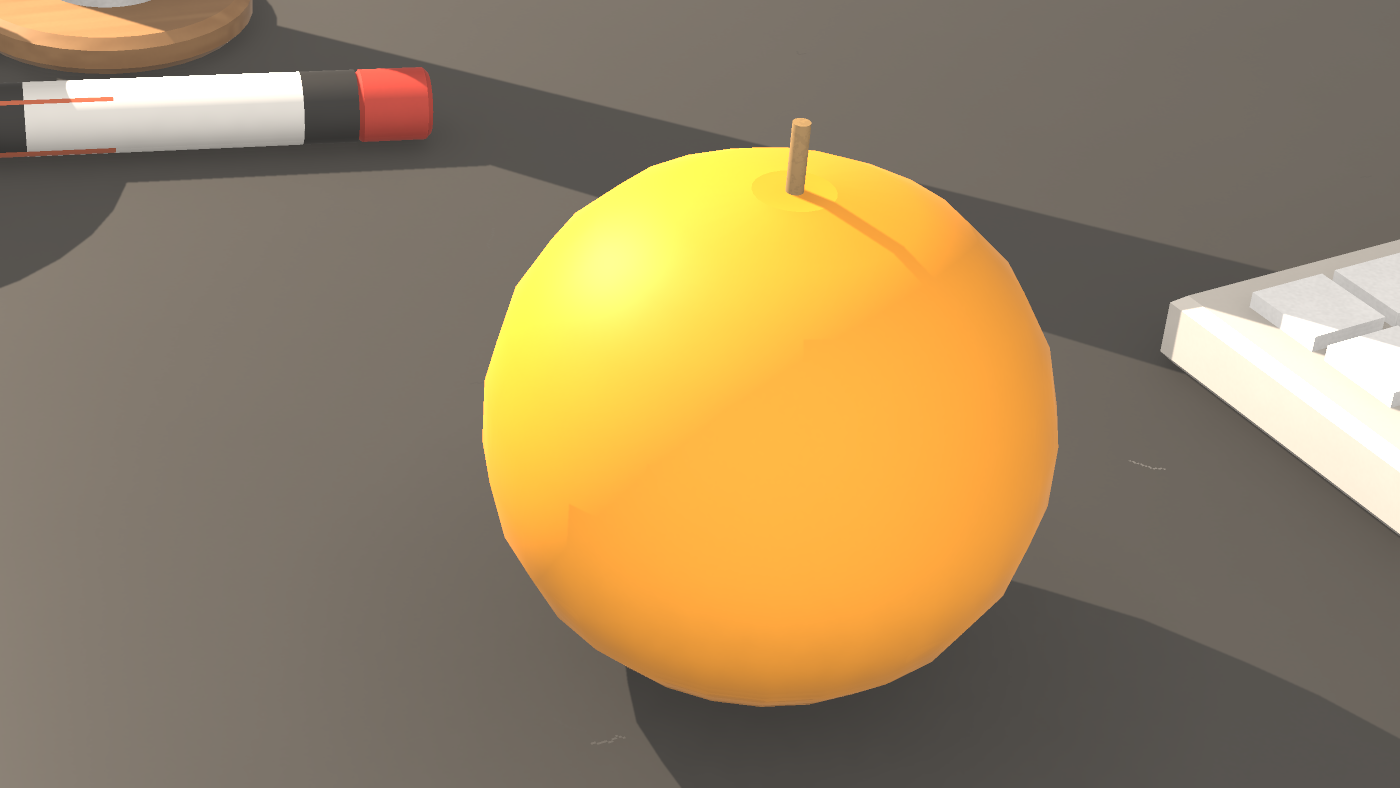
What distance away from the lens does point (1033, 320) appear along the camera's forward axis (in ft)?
1.175

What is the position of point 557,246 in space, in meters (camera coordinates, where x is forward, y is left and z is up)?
(0.357, 0.019, 0.020)

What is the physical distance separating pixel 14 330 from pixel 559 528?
0.142 meters

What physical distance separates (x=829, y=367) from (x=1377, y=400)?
0.452ft

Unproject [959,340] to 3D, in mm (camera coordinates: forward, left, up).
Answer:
(339, -34, 7)

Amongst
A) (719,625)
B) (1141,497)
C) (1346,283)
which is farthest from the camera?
(1346,283)

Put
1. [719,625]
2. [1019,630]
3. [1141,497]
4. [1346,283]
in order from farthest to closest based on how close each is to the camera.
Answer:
1. [1346,283]
2. [1141,497]
3. [1019,630]
4. [719,625]

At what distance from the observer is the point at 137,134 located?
492 millimetres

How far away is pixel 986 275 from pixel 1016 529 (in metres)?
0.034

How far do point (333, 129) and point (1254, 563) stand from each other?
19.6 centimetres

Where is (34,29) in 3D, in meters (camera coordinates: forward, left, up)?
(0.523, 0.133, 0.073)

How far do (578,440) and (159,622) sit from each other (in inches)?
3.16

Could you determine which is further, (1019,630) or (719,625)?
(1019,630)

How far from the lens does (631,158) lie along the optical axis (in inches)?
20.18

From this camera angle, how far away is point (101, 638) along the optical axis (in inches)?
14.79

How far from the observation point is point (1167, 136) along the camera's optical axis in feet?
1.767

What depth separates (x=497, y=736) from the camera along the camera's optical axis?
0.364 metres

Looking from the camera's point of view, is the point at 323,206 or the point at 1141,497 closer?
the point at 1141,497

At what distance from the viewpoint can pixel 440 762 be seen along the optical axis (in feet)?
1.177

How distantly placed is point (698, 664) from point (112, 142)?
0.659ft

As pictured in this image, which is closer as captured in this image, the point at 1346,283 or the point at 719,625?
the point at 719,625

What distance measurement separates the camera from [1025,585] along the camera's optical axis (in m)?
0.403

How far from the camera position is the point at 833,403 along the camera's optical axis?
0.329m
